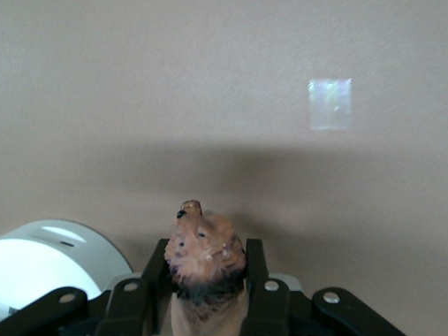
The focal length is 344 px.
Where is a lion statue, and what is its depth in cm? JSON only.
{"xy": [203, 250], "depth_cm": 13.0}
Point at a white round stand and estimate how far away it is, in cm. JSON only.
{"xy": [34, 262], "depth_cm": 19.0}
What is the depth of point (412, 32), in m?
0.200
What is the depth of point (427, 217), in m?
0.204
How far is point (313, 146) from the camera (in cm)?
20.8
